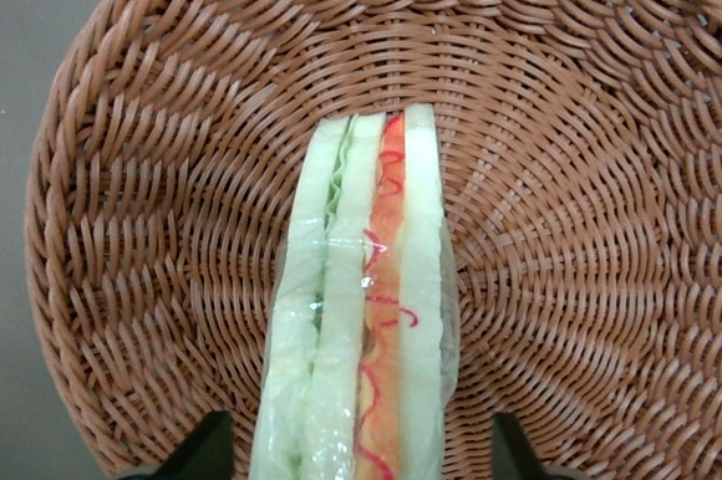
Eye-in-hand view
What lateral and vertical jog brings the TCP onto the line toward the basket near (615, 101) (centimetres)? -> Right 9.9cm, up 11.4cm.
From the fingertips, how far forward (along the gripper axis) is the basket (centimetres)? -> 5.1cm.
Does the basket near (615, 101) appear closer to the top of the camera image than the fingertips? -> Yes.
